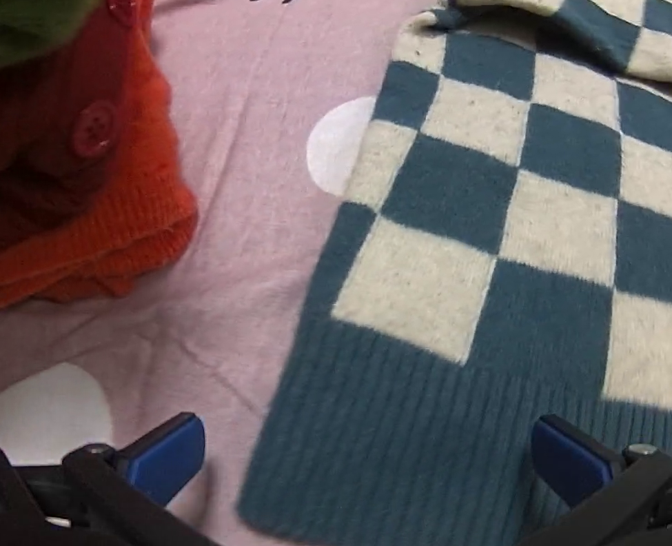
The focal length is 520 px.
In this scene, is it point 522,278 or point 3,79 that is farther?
point 522,278

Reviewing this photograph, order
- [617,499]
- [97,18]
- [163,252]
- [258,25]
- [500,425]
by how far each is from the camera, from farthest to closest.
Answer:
[258,25] > [163,252] > [500,425] > [97,18] > [617,499]

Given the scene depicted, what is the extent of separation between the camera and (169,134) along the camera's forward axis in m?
0.199

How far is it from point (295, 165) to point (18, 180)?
0.404 feet

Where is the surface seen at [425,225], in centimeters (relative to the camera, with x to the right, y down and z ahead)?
(3.6, -1.9, 20.5)

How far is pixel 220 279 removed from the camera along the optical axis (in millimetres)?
203

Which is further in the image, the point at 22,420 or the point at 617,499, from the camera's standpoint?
the point at 22,420

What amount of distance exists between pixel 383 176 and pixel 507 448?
0.121 m

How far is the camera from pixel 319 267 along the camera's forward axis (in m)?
0.196

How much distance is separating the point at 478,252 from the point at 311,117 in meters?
0.105

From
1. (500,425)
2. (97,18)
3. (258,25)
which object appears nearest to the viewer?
(97,18)

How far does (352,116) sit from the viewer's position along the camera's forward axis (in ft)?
0.791

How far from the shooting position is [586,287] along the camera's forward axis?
0.190m

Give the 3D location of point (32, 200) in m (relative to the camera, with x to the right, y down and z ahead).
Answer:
(-0.100, -0.025, 0.147)

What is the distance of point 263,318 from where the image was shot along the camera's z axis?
0.194 m

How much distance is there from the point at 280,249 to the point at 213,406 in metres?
0.069

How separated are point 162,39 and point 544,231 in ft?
0.781

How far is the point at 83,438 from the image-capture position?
169 millimetres

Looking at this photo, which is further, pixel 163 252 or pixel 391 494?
pixel 163 252

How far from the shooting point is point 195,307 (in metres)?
0.197

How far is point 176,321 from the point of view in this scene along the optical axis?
0.636ft

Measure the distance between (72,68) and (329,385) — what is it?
0.430ft

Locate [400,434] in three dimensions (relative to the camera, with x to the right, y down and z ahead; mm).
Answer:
(21, 54, 165)
